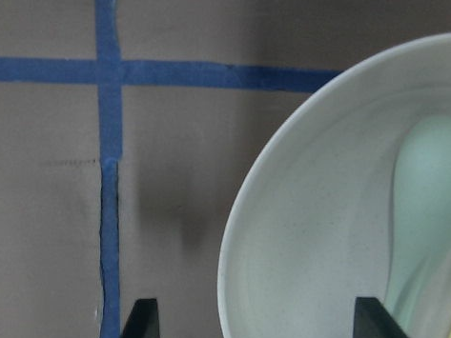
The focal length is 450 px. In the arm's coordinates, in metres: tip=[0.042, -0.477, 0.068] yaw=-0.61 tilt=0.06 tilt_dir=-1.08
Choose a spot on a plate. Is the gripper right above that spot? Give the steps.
Plate: at (312, 270)
Where the gripper would land: (247, 276)
Gap right in the image ≈ 0.031 m
Gap up in the image ≈ 0.000 m
Image right, in the arm's axes = (cos(yaw), sin(yaw)) = (cos(-0.61), sin(-0.61)) = (0.820, -0.573)
Image up, in the arm's axes = (-sin(yaw), cos(yaw)) = (0.573, 0.820)
Move = gap right × image right + gap up × image up = 0.031 × (0.820, -0.573) + 0.000 × (0.573, 0.820) = (0.025, -0.018) m
Target = tip + move = (0.042, -0.477) + (0.025, -0.018) = (0.067, -0.495) m
Distance to move = √(0.025² + (-0.018)²) = 0.031 m
Lined up (within 0.02 m)? 0.031 ≥ 0.02, so no
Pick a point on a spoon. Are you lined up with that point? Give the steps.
Spoon: at (432, 193)
Where the gripper would land: (247, 276)
Gap right in the image ≈ 0.075 m
Gap up in the image ≈ 0.038 m
Image right, in the arm's axes = (cos(yaw), sin(yaw)) = (cos(-0.61), sin(-0.61)) = (0.820, -0.573)
Image up, in the arm's axes = (-sin(yaw), cos(yaw)) = (0.573, 0.820)
Move = gap right × image right + gap up × image up = 0.075 × (0.820, -0.573) + 0.038 × (0.573, 0.820) = (0.083, -0.012) m
Target = tip + move = (0.042, -0.477) + (0.083, -0.012) = (0.125, -0.489) m
Distance to move = √(0.083² + (-0.012)²) = 0.084 m
Lined up (within 0.02 m)? 0.084 ≥ 0.02, so no
